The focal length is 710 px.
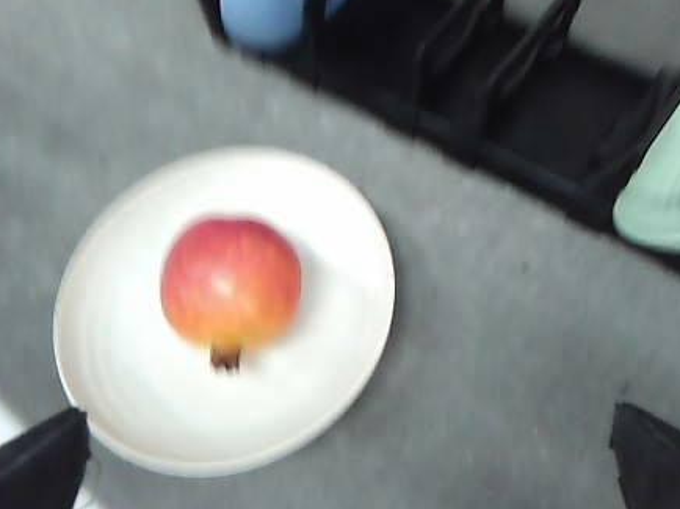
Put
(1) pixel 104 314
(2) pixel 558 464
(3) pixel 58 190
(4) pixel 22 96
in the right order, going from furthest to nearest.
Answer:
(4) pixel 22 96 → (3) pixel 58 190 → (1) pixel 104 314 → (2) pixel 558 464

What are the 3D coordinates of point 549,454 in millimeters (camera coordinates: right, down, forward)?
(109, 105, 369)

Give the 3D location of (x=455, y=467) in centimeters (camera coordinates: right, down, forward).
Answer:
(6.1, 11.2, 37.2)

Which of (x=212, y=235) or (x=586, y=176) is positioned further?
(x=586, y=176)

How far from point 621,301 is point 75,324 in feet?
1.04

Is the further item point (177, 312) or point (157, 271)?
point (157, 271)

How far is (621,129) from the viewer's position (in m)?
0.45

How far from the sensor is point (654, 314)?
0.40 metres

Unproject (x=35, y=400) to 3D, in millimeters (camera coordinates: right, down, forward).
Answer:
(-180, 86, 422)

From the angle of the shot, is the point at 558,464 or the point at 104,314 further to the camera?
the point at 104,314

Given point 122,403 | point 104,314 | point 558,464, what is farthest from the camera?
point 104,314

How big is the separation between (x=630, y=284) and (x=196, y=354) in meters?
0.26

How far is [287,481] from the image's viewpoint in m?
0.38

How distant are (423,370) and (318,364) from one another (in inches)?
2.36

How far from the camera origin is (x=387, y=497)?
369 millimetres

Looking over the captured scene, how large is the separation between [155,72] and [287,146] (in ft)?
0.43

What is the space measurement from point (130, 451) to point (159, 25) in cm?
35.1

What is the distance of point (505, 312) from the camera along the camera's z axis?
41.3 centimetres

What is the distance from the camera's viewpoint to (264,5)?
1.402 ft

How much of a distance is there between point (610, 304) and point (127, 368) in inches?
11.10

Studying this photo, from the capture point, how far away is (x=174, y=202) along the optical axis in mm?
464

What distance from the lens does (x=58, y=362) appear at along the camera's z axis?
40.3 centimetres

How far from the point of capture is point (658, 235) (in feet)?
1.12
